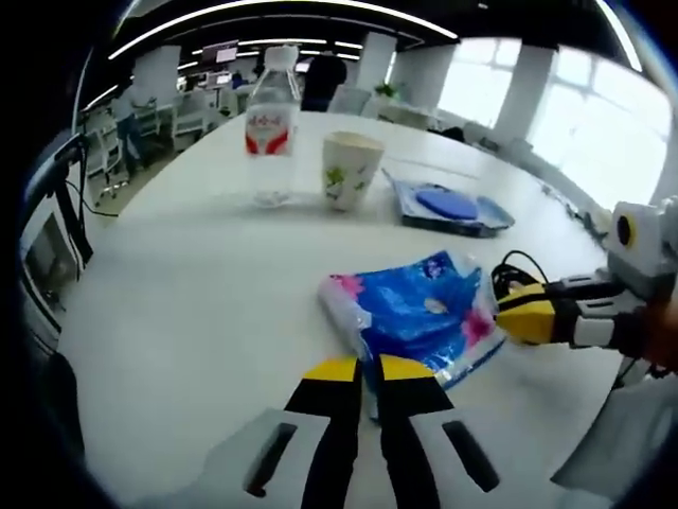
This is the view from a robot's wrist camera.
Operator: what is distance of the white round table at pixel column 191, row 297 to the camera
Give it in cm. Round it. Leave out the unit.
Robot: 14
Operator: Which is closer to where the photo was taken from, the crinkly blue plastic tissue pack at pixel column 415, row 313 or the spot at column 410, row 87?
Robot: crinkly blue plastic tissue pack at pixel column 415, row 313
Operator: what depth is the flat blue wet-wipe packet at pixel column 445, row 207 at
Give it in cm. Round it. Leave out the unit.
Robot: 30
Operator: Estimate the camera's range to the red label at pixel column 271, row 133. Give it in cm. Round it. Leave out the unit.
Robot: 17
Operator: please estimate depth for the spot at column 318, row 362
Give it in cm. Round it. Leave out the unit.
Robot: 13
Operator: Compute the depth of the spot at column 447, row 258 in camera coordinates. Give it in cm. Round it. Leave out the unit.
Robot: 19
